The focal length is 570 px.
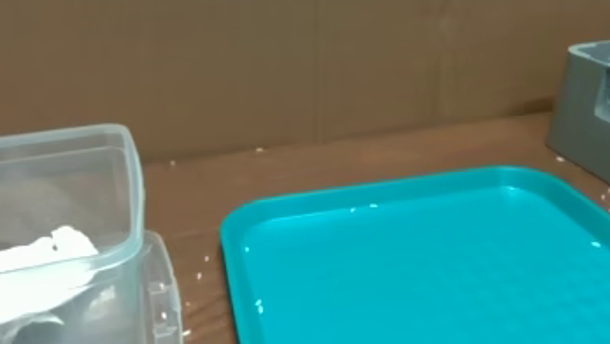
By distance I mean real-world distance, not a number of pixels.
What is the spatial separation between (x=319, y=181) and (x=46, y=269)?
33.1 cm

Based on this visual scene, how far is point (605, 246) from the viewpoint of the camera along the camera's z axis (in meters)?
0.437

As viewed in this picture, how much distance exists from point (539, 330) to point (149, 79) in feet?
1.377

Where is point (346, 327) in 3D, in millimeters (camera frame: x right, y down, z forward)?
(26, 100, 361)

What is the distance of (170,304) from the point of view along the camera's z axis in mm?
380

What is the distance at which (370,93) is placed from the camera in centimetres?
63.8

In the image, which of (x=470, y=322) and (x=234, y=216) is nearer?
(x=470, y=322)

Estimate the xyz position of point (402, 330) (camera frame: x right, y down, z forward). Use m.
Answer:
(0.062, 0.101, 0.356)

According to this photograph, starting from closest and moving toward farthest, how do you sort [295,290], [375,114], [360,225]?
[295,290] → [360,225] → [375,114]

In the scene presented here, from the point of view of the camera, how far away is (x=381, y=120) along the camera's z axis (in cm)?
65.5

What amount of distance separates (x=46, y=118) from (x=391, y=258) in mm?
368

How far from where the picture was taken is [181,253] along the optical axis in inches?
17.59

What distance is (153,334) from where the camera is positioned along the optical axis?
0.353 meters

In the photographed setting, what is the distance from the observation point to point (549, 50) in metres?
0.672

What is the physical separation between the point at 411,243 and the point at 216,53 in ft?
0.913

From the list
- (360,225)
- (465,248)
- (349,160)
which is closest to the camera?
(465,248)

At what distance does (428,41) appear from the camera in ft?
2.068

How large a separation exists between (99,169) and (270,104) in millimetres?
241

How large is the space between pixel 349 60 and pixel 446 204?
0.668ft

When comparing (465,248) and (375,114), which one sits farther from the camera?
(375,114)

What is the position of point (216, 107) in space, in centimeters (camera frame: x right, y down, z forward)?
(-9.3, -6.6, 60.2)

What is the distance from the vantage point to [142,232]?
0.920ft
